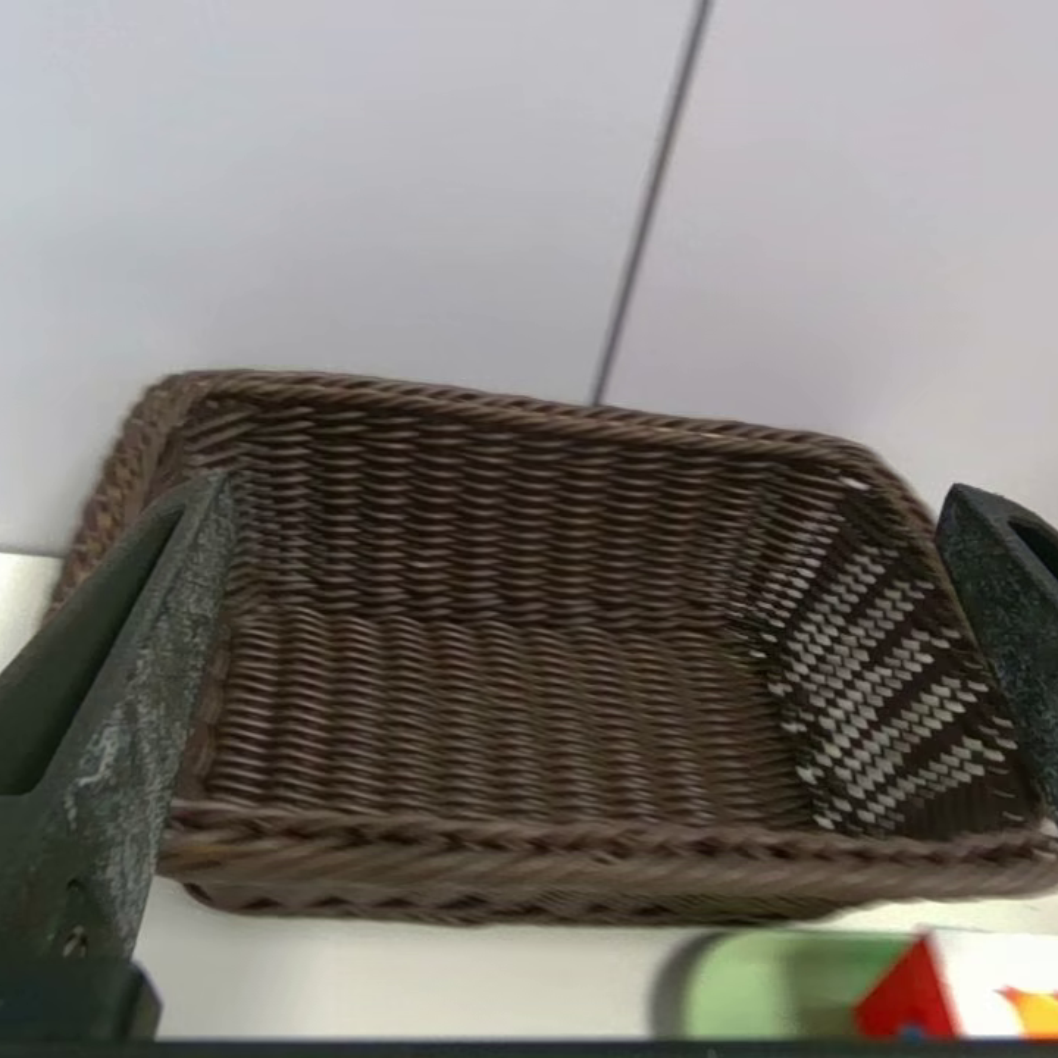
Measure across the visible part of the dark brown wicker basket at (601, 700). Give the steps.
Physical size ≈ 18.6 cm
Edges: (552, 919), (578, 407)
Apparent size = √((578 − 552)² + (919 − 407)²) = 513 px
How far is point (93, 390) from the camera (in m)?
0.36
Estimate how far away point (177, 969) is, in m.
0.29
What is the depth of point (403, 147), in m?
0.31
